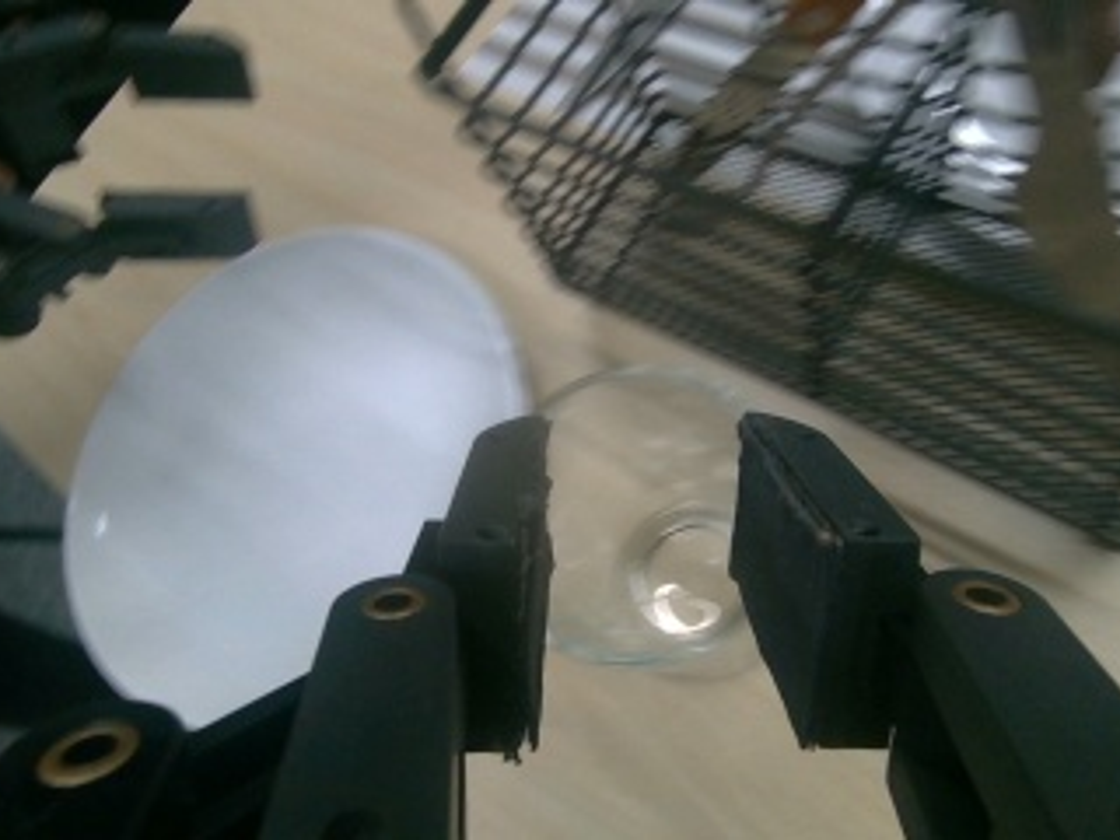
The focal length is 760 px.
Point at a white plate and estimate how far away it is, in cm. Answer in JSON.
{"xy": [309, 393], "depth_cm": 32.7}
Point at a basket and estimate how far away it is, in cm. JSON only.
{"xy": [904, 257], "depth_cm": 13.6}
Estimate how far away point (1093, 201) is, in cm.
15.2
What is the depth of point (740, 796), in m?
0.23
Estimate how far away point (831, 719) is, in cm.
7.6
